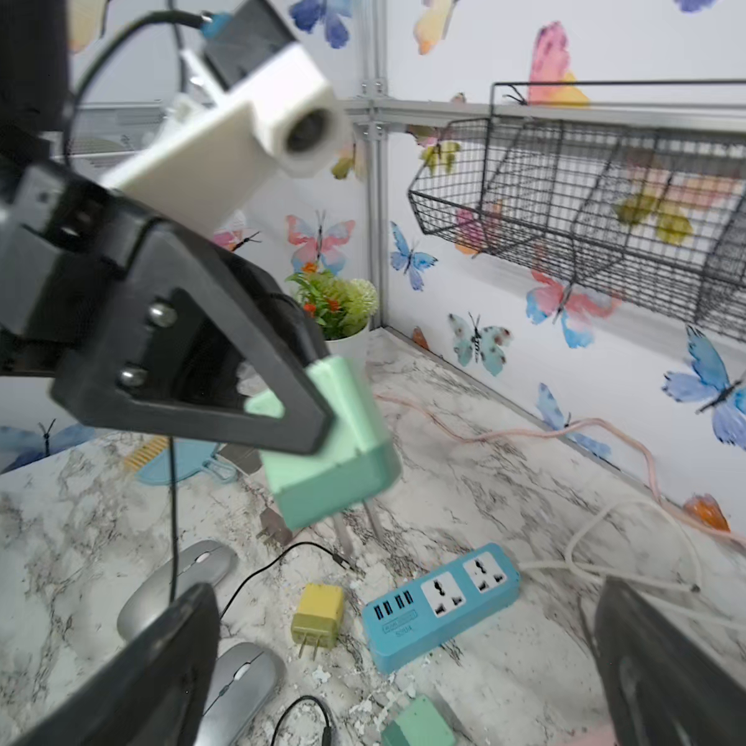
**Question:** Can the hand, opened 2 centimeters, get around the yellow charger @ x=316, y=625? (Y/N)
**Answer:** N.

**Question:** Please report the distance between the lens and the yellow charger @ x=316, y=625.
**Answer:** 38.3 centimeters.

